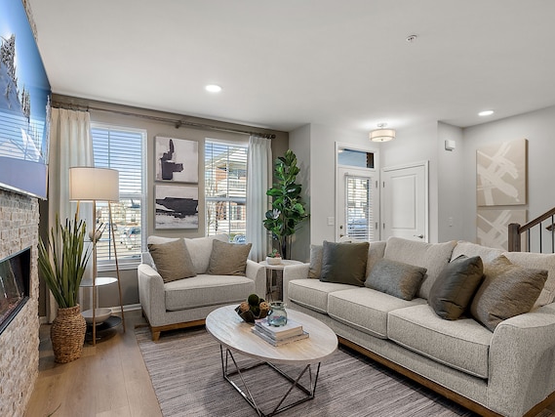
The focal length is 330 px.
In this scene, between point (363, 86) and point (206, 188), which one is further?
point (206, 188)

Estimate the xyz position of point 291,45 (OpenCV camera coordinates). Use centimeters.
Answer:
(11, -132, 264)

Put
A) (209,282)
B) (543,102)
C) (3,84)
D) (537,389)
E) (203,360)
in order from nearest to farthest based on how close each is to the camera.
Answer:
(3,84), (537,389), (203,360), (209,282), (543,102)

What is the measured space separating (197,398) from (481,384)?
66.5 inches

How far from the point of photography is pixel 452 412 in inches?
78.8

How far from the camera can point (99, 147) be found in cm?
384

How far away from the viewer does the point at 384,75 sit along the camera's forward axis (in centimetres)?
322

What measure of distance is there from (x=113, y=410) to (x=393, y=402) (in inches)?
68.5

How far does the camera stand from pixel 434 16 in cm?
228

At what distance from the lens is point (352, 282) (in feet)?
10.5

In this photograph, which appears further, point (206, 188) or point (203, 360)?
point (206, 188)

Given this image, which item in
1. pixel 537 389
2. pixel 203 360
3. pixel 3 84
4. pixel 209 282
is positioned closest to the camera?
pixel 3 84

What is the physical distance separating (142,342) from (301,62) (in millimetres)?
2954

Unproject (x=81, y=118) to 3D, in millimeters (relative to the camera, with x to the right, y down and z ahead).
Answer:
(-2229, -1019, 3601)

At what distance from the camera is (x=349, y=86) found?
3498mm

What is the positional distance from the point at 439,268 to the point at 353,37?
1982mm

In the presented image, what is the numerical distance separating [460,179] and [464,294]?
11.2ft

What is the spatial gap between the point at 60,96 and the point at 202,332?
3.06 meters

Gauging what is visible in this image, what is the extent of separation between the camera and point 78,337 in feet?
8.53

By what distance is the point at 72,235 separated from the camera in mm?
2704

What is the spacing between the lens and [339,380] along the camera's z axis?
7.67 feet

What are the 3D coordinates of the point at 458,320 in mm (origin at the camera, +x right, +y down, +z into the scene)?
(1184, 735, 2180)

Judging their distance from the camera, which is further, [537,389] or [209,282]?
[209,282]
